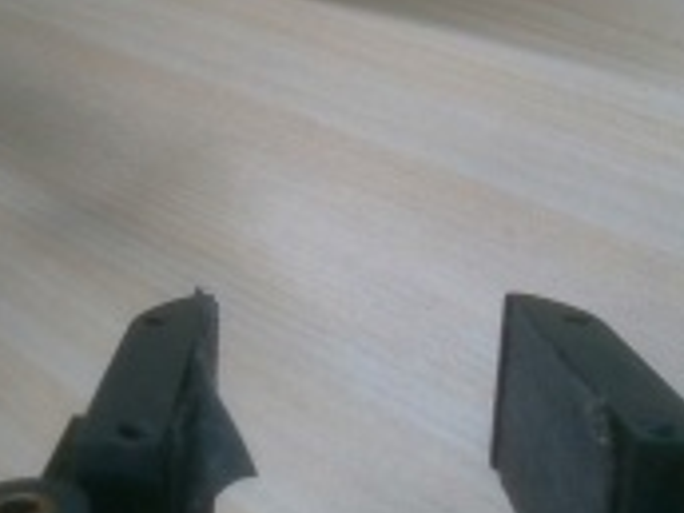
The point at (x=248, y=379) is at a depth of 176 millimetres.
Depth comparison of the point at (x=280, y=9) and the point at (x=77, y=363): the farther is the point at (x=280, y=9).
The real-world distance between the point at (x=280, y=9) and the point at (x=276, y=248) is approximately 73 millimetres.
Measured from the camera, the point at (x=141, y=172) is 213 millimetres away.
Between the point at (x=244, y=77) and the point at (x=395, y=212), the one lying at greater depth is the point at (x=244, y=77).
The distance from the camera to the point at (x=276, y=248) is 190 millimetres.
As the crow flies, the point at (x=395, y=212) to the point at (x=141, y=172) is 68 millimetres.
